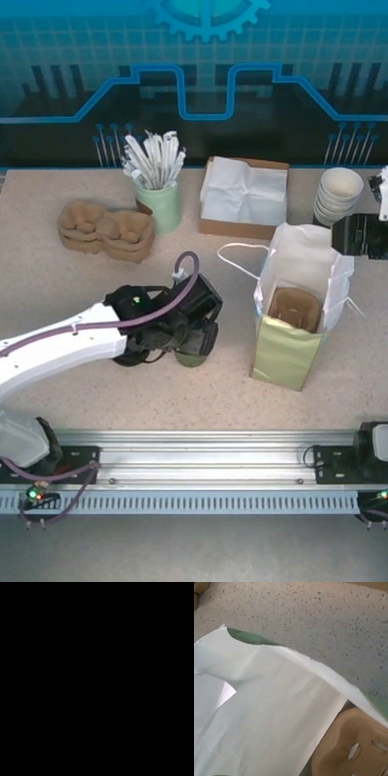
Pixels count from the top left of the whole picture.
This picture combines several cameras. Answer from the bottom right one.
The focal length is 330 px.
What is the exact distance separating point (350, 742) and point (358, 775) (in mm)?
41

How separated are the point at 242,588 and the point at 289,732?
0.965 ft

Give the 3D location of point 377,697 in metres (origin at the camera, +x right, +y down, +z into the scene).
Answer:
(0.107, 0.023, 0.394)

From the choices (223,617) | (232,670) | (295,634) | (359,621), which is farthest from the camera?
(223,617)

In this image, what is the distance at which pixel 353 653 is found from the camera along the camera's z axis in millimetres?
420

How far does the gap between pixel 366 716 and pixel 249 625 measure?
24.2 cm

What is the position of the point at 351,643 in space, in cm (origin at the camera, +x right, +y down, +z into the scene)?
(8.1, -4.7, 42.4)

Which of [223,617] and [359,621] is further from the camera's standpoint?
[223,617]

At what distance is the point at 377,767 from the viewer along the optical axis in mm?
374

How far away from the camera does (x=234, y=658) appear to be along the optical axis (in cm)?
20.4

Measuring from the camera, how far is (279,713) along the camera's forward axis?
290mm

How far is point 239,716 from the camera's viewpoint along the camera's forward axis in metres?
0.25

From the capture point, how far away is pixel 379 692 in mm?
394

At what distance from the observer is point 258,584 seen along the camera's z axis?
1.677 feet

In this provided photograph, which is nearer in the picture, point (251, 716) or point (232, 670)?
point (232, 670)

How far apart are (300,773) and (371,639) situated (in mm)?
188

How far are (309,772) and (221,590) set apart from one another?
331 millimetres

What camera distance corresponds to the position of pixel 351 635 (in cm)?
42.6

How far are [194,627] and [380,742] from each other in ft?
1.15

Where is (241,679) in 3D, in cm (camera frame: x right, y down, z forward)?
(-3.3, 0.0, 22.7)

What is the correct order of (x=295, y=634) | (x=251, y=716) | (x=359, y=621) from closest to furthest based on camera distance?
1. (x=251, y=716)
2. (x=359, y=621)
3. (x=295, y=634)

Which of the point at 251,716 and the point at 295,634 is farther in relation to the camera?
the point at 295,634

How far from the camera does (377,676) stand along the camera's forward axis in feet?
1.31
